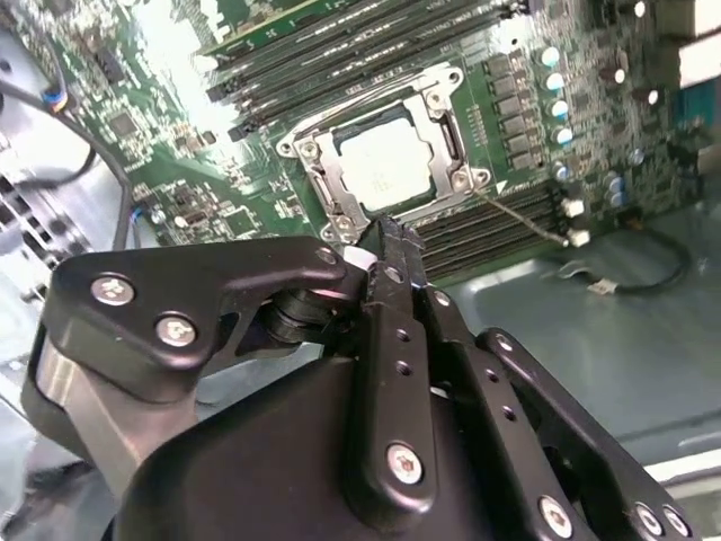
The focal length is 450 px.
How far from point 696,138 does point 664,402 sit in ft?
0.46

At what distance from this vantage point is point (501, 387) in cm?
9.0

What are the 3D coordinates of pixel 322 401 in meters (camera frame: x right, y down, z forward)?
(-0.006, 0.022, 0.075)

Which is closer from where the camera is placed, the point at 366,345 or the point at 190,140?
the point at 366,345

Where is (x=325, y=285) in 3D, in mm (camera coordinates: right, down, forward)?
(-8, 4, 106)

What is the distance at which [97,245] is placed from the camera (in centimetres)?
28.6

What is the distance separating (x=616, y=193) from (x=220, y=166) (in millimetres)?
221

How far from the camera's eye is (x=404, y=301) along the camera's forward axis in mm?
111

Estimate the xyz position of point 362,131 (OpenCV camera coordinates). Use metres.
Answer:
(0.002, -0.071, 0.230)

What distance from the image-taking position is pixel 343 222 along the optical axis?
258mm

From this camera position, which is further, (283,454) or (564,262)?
(564,262)

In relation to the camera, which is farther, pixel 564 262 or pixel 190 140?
pixel 564 262

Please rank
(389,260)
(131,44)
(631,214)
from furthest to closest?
(631,214) → (131,44) → (389,260)

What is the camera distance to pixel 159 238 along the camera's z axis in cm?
26.5

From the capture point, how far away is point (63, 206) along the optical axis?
27.2cm

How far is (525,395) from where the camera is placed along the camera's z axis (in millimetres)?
104

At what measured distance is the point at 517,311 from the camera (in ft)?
0.82

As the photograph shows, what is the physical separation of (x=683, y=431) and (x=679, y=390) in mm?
22

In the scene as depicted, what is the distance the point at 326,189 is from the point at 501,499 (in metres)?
0.20

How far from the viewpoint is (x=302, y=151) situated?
236mm

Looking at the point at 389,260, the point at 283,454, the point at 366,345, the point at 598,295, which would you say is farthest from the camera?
the point at 598,295

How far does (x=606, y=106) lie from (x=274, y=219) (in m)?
0.19

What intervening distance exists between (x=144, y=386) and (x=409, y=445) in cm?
4.0
